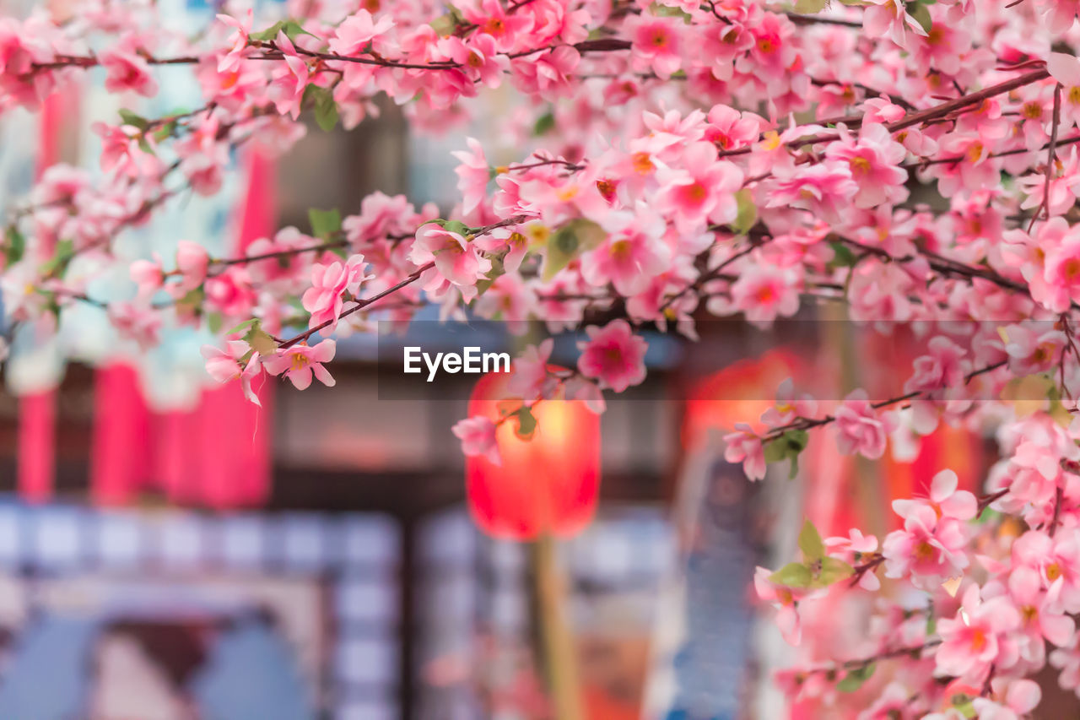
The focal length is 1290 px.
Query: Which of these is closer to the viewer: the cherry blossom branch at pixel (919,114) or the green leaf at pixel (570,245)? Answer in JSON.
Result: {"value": "green leaf"}
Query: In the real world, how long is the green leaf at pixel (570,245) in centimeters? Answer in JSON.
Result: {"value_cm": 3}
